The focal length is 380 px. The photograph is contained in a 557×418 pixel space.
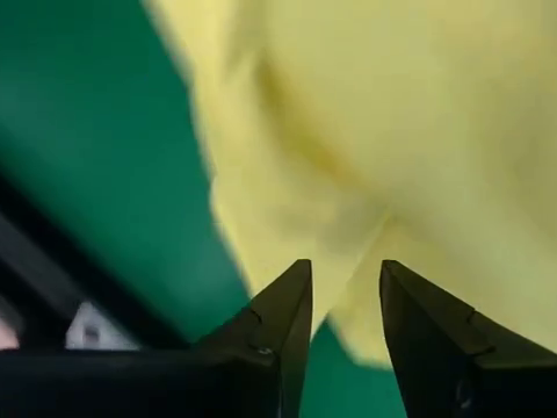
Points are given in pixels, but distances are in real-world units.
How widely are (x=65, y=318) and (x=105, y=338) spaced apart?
0.097ft

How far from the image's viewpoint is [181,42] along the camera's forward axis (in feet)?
0.452

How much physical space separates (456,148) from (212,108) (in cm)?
8.6

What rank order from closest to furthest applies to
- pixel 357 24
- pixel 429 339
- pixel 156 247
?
pixel 429 339 < pixel 357 24 < pixel 156 247

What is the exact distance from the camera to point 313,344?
0.166m

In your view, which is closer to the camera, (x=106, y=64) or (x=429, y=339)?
(x=429, y=339)

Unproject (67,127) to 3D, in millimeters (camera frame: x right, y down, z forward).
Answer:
(-96, -37, 176)

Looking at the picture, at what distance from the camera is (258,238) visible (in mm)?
151

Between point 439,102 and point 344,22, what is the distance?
0.038 meters

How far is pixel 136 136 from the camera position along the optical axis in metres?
0.164

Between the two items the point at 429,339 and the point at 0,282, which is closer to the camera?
the point at 429,339

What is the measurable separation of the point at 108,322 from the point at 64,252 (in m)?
0.043

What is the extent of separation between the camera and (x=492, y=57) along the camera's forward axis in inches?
4.05

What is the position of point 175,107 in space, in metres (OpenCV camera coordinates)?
(-0.040, -0.040, 0.151)

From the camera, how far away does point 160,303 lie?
0.190 metres

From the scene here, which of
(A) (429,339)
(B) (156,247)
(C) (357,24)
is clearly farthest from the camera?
(B) (156,247)

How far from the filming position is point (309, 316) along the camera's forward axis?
91 millimetres

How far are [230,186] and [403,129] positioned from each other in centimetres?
6.8

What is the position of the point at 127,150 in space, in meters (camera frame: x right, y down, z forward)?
(-0.066, -0.026, 0.168)

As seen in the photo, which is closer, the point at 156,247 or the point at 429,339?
the point at 429,339

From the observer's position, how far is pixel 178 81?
0.146 m

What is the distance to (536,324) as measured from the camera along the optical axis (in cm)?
12.2
